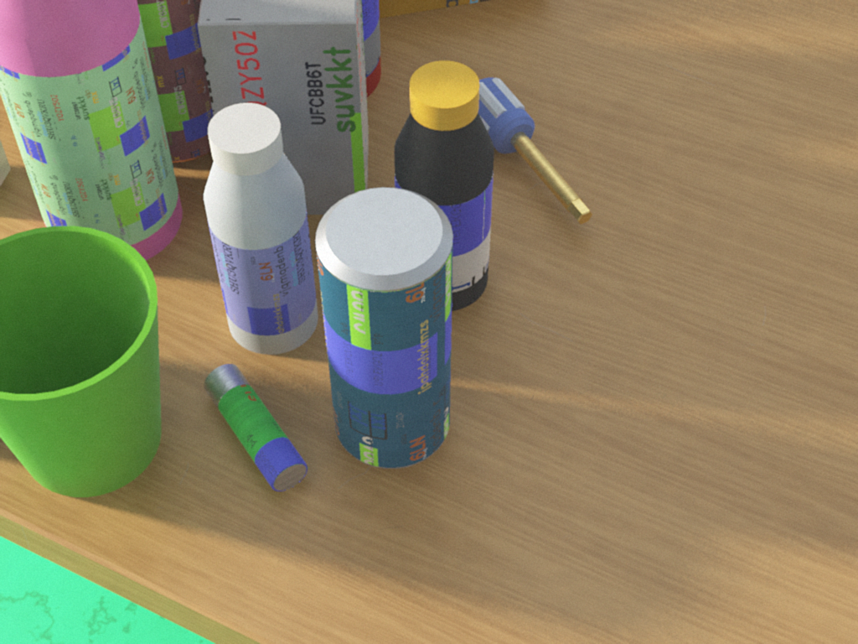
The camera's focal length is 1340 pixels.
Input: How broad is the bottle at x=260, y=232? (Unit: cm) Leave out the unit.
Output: 4.3
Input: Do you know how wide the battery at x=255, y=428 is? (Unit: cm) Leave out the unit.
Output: 1.7
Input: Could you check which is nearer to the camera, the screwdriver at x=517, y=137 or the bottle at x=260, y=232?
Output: bottle
